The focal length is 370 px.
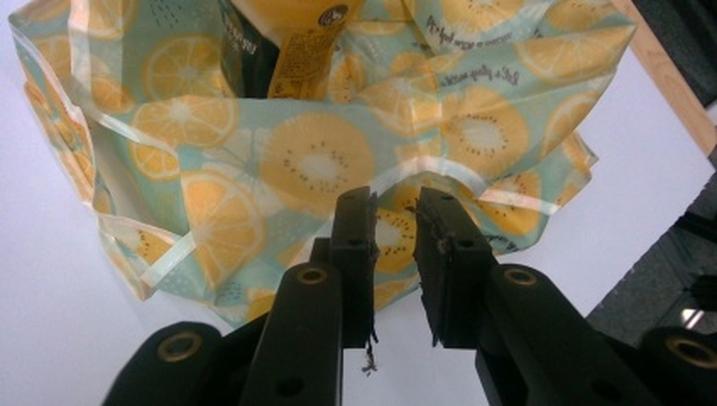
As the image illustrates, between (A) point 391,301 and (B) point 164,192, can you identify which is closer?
(B) point 164,192

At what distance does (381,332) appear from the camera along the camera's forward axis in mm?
219

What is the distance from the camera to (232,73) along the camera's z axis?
0.172 meters

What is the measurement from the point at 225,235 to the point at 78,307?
100 millimetres

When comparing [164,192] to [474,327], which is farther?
[164,192]

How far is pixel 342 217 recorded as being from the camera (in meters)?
0.093

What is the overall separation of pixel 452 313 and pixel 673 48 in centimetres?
169.0

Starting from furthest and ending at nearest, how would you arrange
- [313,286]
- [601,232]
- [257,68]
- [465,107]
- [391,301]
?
[601,232]
[391,301]
[465,107]
[257,68]
[313,286]

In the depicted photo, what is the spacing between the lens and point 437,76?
17.6 centimetres

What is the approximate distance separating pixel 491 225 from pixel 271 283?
0.111 metres

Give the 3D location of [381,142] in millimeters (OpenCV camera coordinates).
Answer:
(10, -26, 161)

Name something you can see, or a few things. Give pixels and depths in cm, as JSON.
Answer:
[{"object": "lemon-print bag", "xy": [322, 159], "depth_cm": 15.7}]

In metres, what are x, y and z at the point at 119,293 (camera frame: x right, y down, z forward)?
(-0.122, 0.047, 0.187)

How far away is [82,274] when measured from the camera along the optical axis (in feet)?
0.603

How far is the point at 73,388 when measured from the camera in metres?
0.175

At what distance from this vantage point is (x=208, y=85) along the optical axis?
214 mm

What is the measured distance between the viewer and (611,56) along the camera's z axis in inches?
6.60

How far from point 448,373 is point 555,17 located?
0.698 ft
